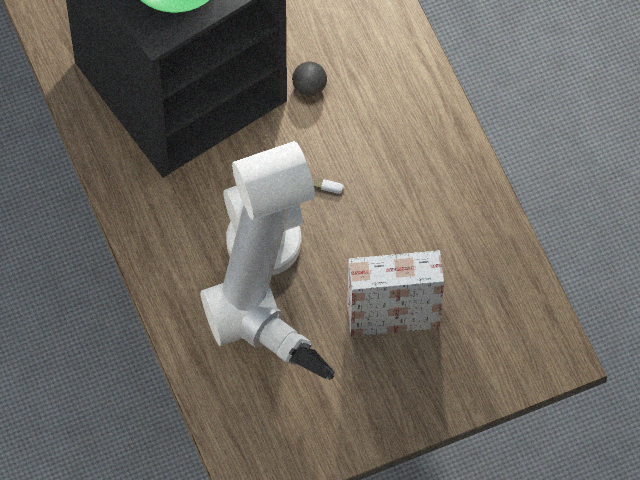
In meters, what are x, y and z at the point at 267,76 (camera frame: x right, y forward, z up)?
(-0.100, 5.691, 0.312)

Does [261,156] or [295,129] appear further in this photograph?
[295,129]

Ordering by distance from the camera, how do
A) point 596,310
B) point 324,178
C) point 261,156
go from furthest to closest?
point 596,310 > point 324,178 > point 261,156

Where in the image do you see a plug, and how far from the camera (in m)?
[328, 185], 5.633 m

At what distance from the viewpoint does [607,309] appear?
253.36 inches

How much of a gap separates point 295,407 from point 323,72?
0.671m

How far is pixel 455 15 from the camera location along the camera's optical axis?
6.744 m

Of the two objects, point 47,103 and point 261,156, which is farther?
point 47,103

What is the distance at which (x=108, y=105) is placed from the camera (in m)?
5.711

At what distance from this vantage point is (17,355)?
251.25 inches

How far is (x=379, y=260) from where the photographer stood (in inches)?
210.69

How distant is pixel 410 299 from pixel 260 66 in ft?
1.779

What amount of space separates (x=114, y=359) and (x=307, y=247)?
921 millimetres

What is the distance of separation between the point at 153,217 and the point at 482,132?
0.649 metres

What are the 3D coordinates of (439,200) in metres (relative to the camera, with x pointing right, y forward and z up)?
(0.226, 5.637, 0.075)

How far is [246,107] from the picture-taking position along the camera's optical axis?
570.2 cm

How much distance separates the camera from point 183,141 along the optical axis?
223.25 inches

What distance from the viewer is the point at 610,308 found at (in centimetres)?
643.6
